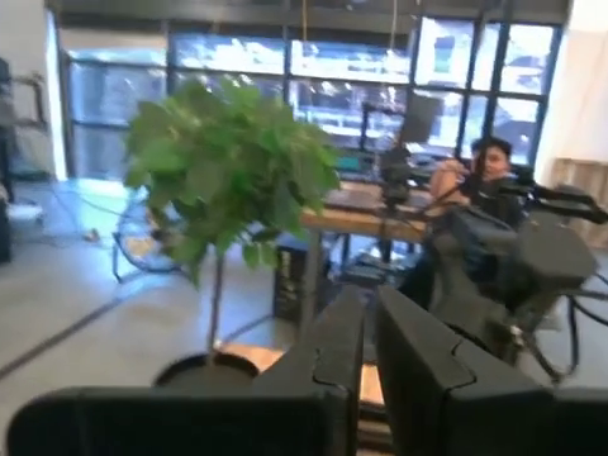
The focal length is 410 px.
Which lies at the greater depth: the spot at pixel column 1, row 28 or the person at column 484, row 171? the spot at pixel column 1, row 28
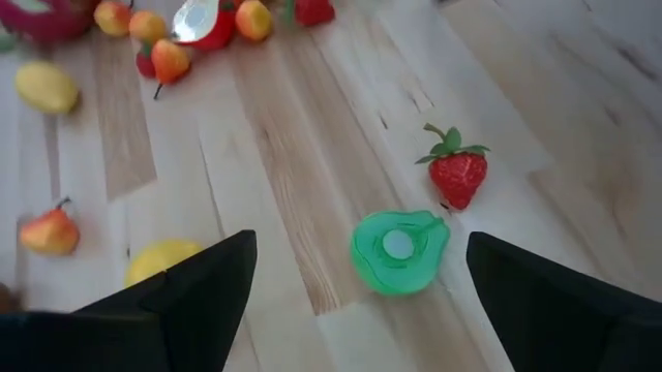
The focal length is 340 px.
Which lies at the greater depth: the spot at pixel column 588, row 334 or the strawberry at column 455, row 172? the strawberry at column 455, row 172
